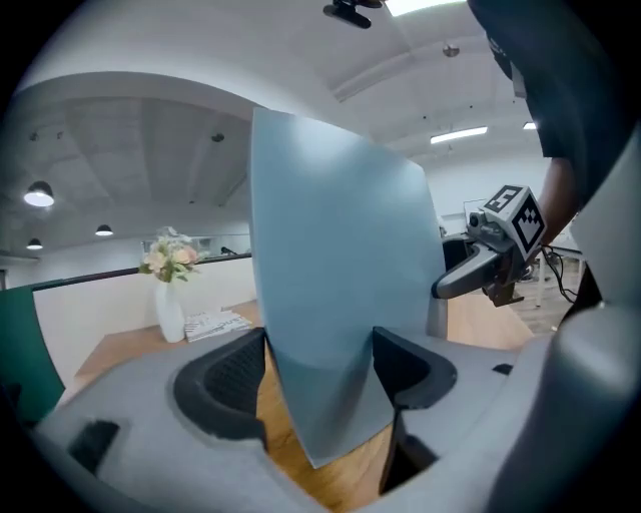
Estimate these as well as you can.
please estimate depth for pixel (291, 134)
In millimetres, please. 83
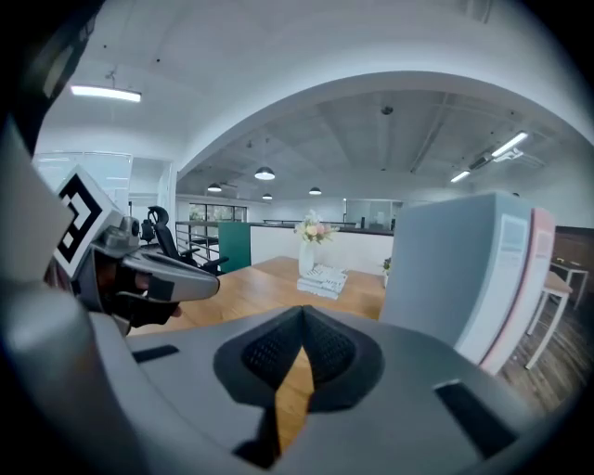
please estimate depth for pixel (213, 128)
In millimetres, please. 1564
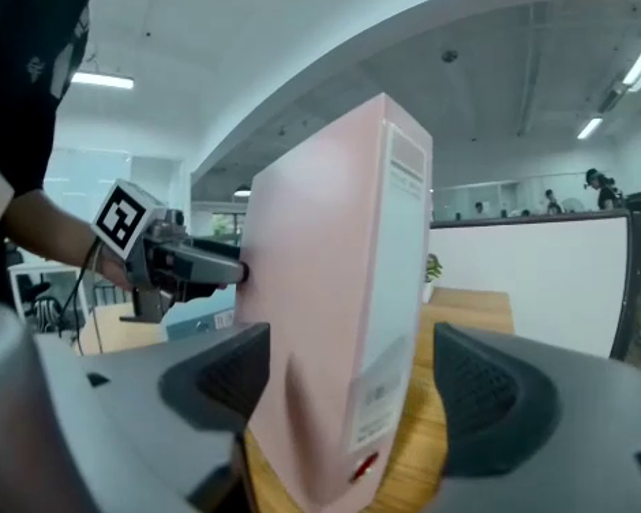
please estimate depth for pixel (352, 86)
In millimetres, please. 2778
